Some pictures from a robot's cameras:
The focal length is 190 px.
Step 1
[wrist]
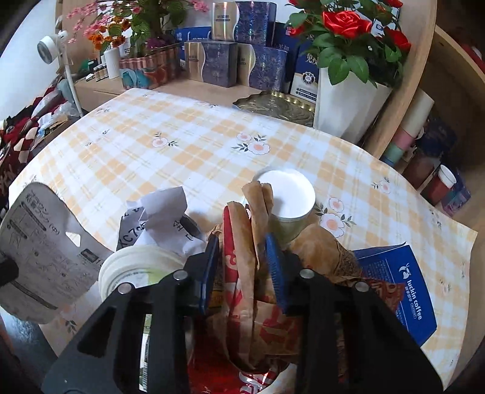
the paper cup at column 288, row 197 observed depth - 18.7 centimeters.
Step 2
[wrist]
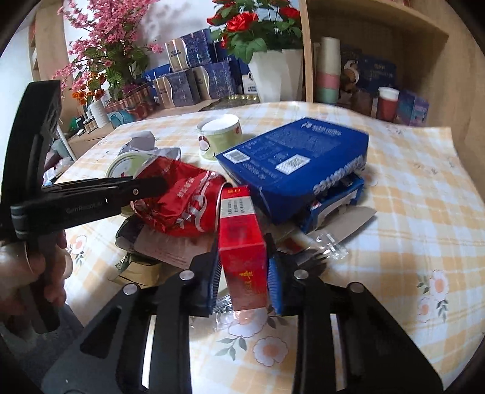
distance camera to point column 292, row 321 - 12.0 centimeters.
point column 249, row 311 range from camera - 13.2 centimeters.
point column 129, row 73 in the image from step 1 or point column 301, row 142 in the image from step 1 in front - Point column 301, row 142 in the image from step 1.
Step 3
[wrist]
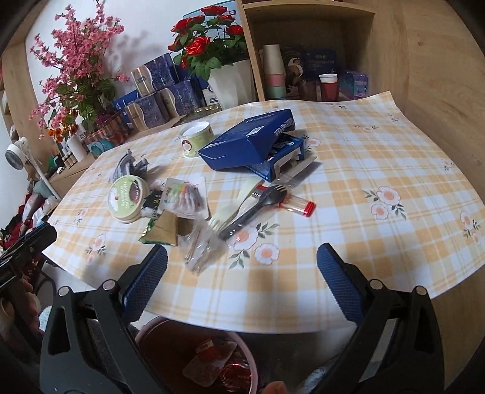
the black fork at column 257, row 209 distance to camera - 23.1 centimeters.
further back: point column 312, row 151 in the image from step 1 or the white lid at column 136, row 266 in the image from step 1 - Point column 312, row 151 in the image from step 1.
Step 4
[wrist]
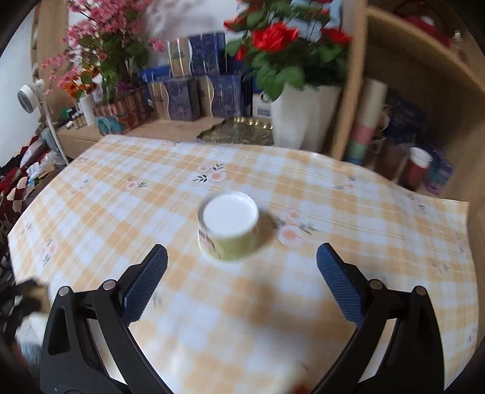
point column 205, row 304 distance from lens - 18.1 centimeters.
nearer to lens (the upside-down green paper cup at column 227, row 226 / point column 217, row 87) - The upside-down green paper cup at column 227, row 226.
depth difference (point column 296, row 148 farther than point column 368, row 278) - 21.9 centimeters.
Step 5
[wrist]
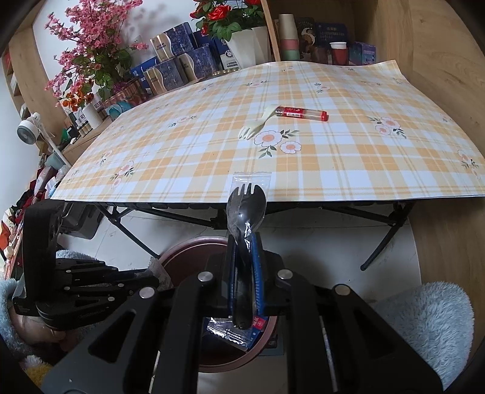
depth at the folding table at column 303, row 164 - 20.0 centimeters.
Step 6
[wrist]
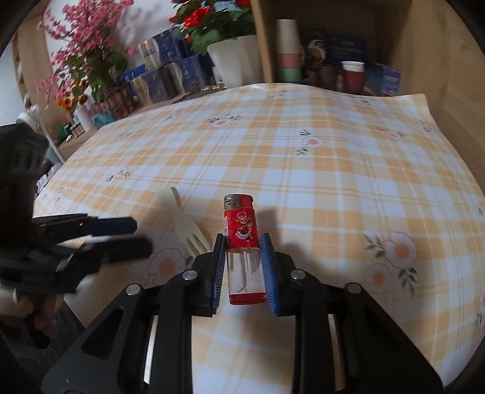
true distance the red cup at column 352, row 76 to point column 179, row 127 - 45.9 centimeters.
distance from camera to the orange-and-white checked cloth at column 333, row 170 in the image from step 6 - 19.5 centimeters.
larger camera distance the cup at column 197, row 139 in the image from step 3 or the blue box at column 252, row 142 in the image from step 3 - The cup.
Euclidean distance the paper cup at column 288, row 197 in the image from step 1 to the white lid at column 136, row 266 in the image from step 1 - 15.4 centimeters.
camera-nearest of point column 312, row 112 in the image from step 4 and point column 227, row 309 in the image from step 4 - Point column 227, row 309 in the image from step 4.
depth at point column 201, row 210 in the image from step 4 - 22.0 centimeters.
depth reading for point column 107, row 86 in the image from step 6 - 77.6 centimeters.
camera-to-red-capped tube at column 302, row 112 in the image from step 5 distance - 26.0 centimeters.
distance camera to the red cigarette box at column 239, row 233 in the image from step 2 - 10.0 centimeters.
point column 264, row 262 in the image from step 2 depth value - 9.5 centimeters.
